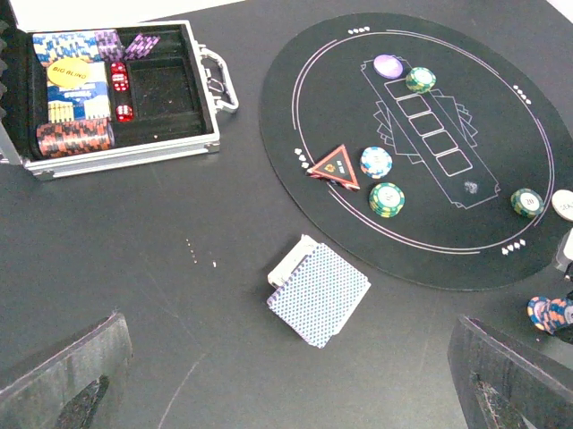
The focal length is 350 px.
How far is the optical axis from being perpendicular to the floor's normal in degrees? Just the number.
64
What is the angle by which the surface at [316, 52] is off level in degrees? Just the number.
0
